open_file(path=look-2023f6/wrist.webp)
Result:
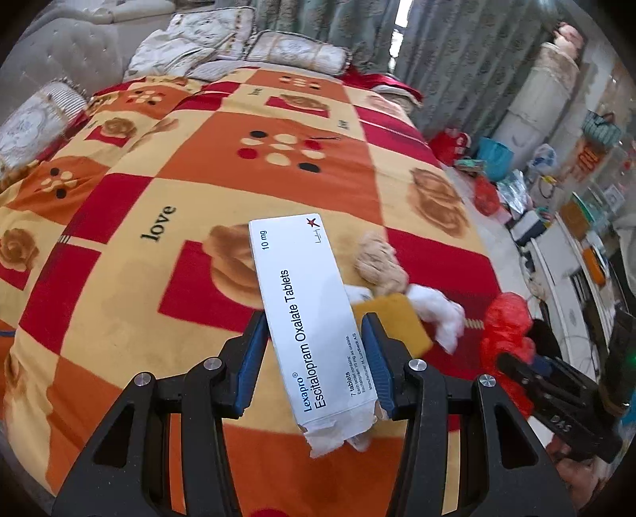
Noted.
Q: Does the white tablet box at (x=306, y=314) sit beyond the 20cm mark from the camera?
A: no
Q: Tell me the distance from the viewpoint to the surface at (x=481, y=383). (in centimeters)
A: 6.4cm
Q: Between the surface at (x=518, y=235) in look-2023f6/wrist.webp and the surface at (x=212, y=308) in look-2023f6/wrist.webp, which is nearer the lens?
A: the surface at (x=212, y=308) in look-2023f6/wrist.webp
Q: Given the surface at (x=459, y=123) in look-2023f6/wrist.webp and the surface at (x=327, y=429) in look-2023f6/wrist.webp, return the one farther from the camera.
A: the surface at (x=459, y=123) in look-2023f6/wrist.webp
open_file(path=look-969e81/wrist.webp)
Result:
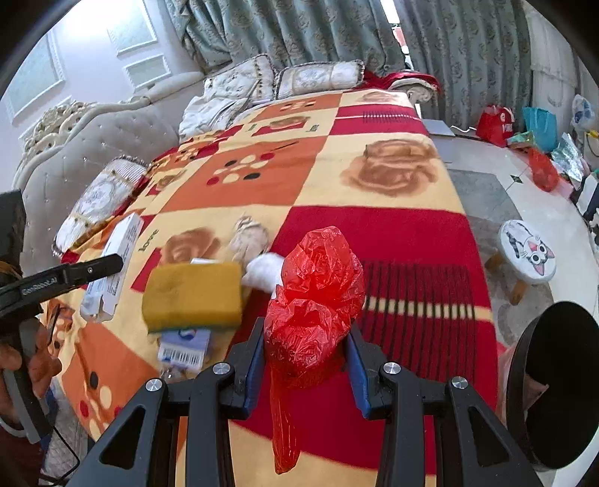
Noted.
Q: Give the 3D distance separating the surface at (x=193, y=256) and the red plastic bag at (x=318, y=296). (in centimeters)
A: 24.8cm
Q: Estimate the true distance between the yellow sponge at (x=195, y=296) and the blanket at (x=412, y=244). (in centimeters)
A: 21.9cm
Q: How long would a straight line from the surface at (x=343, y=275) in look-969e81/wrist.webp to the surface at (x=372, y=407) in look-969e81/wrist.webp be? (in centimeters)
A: 6.5cm
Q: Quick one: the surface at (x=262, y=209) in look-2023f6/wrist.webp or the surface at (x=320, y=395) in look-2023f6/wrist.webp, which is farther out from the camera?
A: the surface at (x=262, y=209) in look-2023f6/wrist.webp
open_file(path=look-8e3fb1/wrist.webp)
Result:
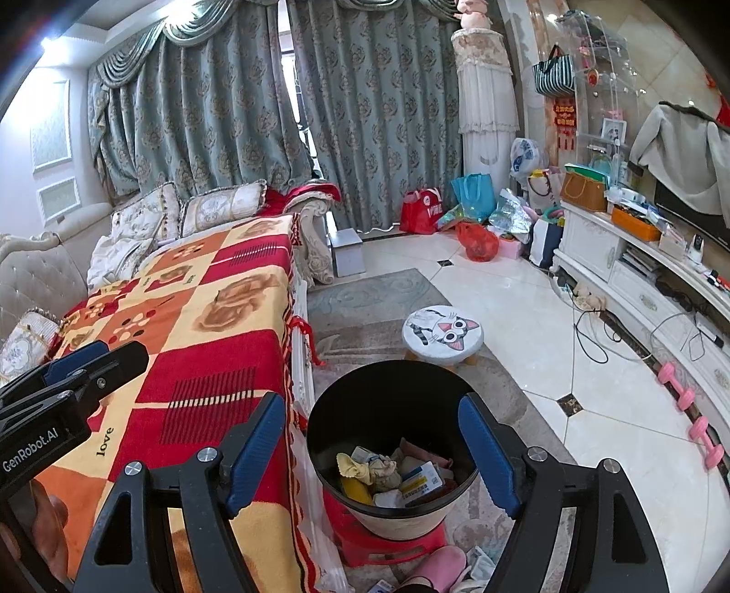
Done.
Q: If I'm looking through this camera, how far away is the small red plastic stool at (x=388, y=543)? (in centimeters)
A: 36.4cm
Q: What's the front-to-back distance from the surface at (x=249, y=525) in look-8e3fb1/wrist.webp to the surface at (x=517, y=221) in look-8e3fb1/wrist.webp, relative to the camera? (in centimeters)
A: 140.3cm
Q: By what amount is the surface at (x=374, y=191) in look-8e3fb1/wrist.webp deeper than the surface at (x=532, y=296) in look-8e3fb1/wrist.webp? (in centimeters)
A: 77.6cm
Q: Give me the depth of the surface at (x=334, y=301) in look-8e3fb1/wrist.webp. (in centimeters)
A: 140.2cm
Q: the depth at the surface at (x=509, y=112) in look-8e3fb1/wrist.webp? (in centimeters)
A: 149.6cm
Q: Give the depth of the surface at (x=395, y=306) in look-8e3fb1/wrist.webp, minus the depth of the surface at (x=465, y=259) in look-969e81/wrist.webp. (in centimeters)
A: 111.3cm
